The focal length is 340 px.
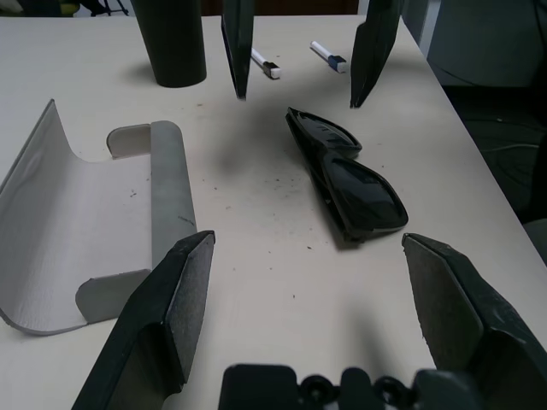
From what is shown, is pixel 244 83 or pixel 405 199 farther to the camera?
pixel 405 199

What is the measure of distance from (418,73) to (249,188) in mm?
272

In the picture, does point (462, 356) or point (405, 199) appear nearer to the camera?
point (462, 356)

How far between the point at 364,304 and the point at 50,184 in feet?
0.64

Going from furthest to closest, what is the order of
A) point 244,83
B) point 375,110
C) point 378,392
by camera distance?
1. point 375,110
2. point 244,83
3. point 378,392

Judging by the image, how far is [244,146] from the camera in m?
0.27

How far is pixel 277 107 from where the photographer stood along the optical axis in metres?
0.33

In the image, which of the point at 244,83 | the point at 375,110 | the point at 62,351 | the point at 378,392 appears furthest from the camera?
the point at 375,110

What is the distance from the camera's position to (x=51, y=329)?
6.01 inches

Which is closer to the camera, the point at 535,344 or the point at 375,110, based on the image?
the point at 535,344

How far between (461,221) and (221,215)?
0.477 ft

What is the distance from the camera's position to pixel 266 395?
0.06 m

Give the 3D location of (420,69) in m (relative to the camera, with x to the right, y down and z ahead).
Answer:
(0.173, -0.161, 0.390)

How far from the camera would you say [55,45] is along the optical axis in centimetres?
53.7

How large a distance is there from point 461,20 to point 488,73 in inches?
14.44

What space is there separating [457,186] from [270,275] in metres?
0.14

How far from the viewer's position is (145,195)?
0.23 m

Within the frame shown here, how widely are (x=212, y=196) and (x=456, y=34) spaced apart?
218.9cm

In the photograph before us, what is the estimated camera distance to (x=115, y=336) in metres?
0.07

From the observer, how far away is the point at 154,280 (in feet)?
0.28

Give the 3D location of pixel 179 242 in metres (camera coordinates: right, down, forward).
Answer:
(-0.029, 0.011, 0.104)

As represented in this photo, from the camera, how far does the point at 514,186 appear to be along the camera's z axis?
56.55 inches

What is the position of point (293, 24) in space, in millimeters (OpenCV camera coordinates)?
(36, -319, 581)
